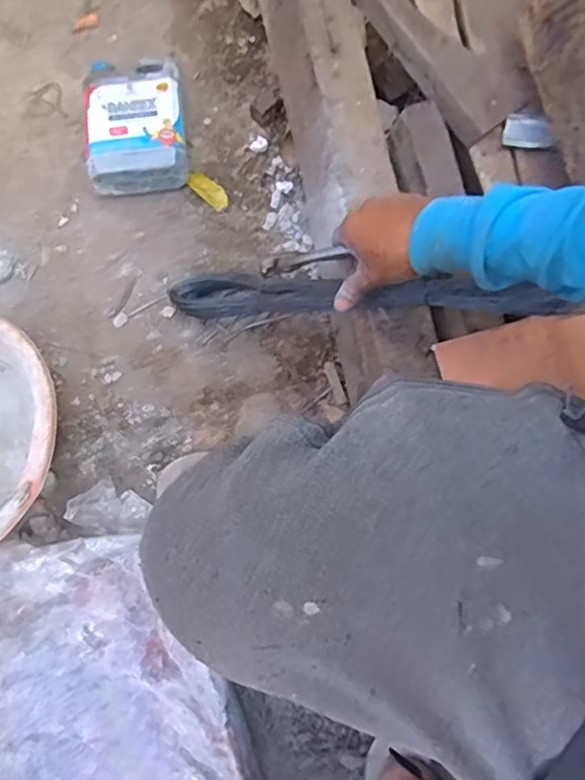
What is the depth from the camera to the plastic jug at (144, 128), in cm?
80.9
